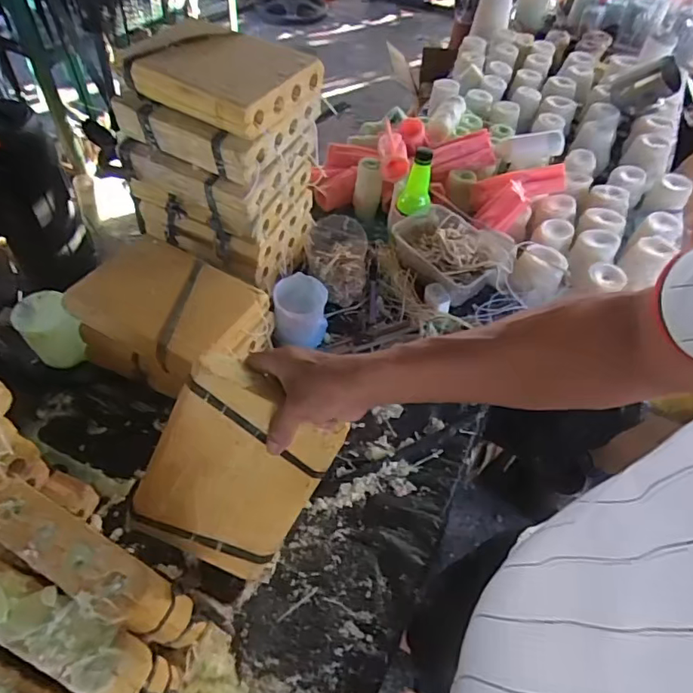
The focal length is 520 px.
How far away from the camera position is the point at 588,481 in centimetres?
144.0

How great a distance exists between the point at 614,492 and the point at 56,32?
2553 mm

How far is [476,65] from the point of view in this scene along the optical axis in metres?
1.35

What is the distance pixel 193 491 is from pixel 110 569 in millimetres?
140

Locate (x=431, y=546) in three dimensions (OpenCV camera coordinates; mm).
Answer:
(102, 242, 641)

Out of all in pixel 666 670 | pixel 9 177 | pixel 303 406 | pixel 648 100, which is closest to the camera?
pixel 666 670

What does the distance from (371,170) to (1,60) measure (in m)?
2.04

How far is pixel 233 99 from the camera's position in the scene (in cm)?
60.3

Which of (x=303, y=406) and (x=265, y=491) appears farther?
(x=265, y=491)

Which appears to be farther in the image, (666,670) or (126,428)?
(126,428)

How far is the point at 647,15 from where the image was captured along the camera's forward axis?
5.061 ft

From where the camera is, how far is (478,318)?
0.83 metres

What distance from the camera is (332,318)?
0.85 m

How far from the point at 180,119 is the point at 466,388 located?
0.50m

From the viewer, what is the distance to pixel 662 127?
3.674 ft

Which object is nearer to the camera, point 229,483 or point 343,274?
point 229,483

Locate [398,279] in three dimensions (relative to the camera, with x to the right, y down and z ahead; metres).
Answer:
(0.088, -0.112, 0.878)

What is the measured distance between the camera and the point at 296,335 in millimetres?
790

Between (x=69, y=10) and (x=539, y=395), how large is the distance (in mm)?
2198

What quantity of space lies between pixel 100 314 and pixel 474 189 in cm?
67.0

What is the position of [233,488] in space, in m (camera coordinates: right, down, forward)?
(-0.116, 0.145, 0.537)

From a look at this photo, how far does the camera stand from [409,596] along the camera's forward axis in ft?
1.96

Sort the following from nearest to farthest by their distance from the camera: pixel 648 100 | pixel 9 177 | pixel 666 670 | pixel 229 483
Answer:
1. pixel 666 670
2. pixel 229 483
3. pixel 648 100
4. pixel 9 177
